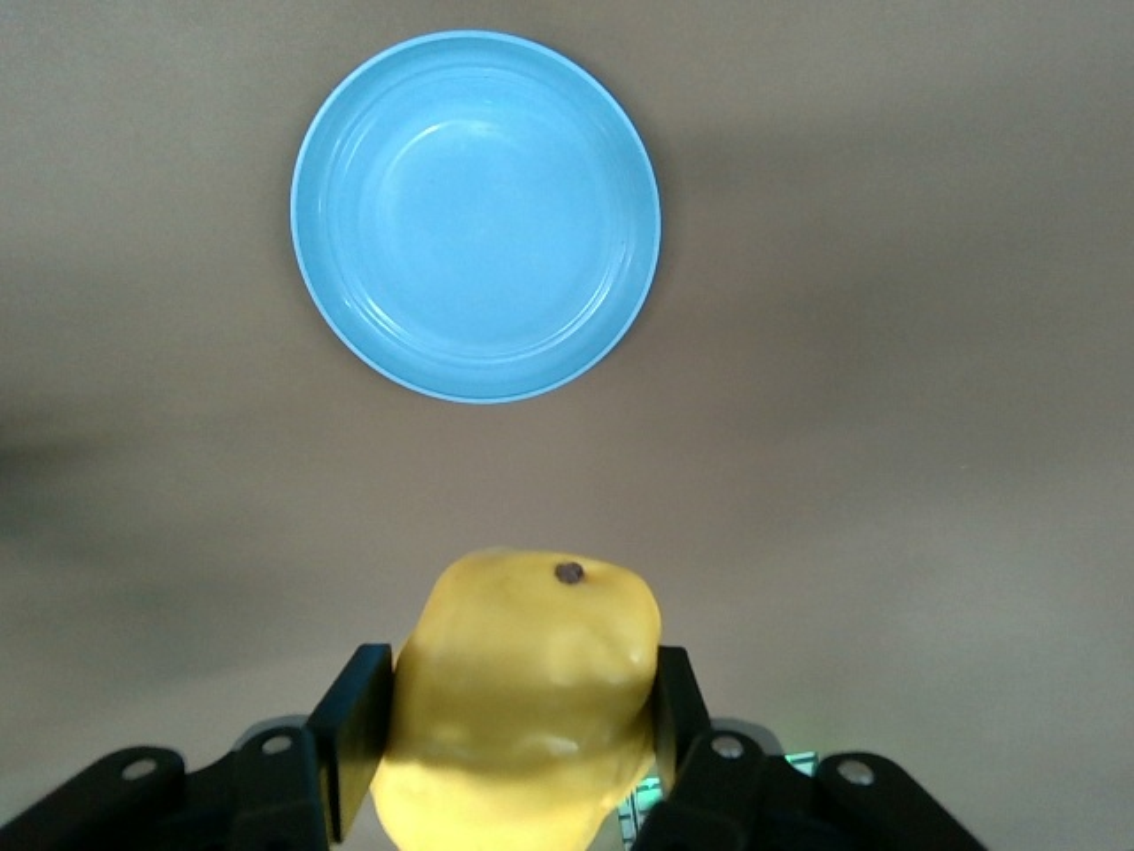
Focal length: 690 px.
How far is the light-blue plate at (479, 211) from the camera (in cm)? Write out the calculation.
True span ≈ 19.8 cm
Edge pixels: (291, 216), (660, 216)
Span in the image = 660 − 291 = 369 px
Distance = focal length × true span ÷ span in the image = 690 × 19.8 ÷ 369 = 37.0 cm
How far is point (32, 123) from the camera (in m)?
0.346
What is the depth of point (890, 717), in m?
0.618
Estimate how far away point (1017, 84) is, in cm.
38.1
